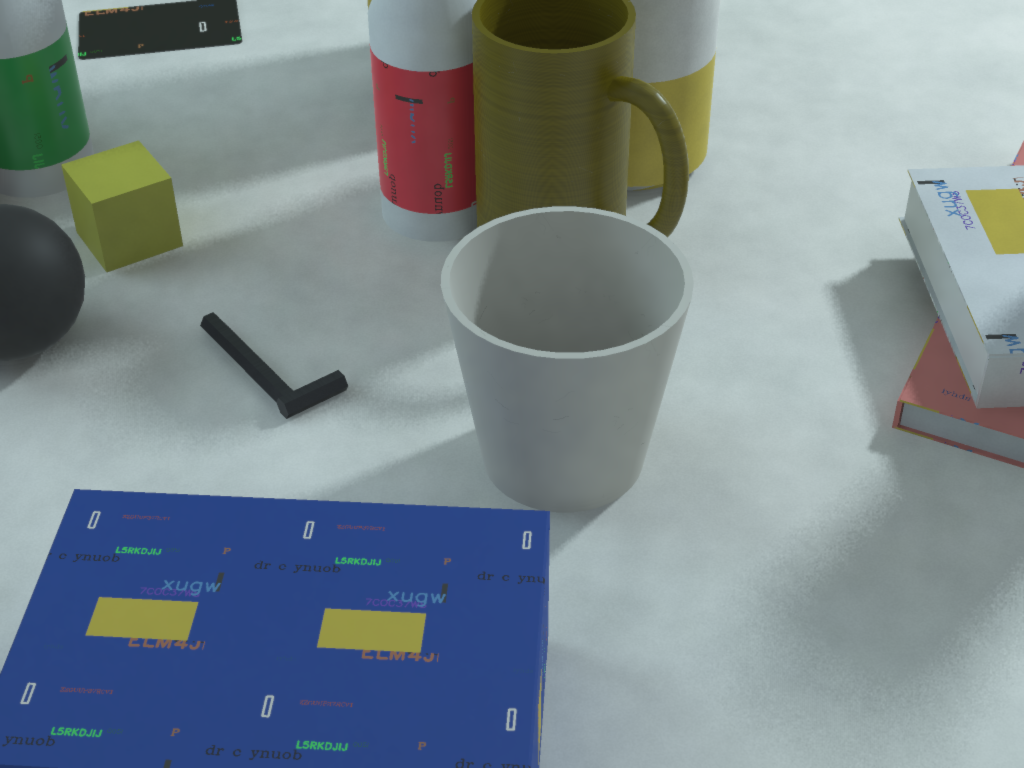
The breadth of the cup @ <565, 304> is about 78 millimeters.
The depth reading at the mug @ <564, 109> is 612 millimeters.
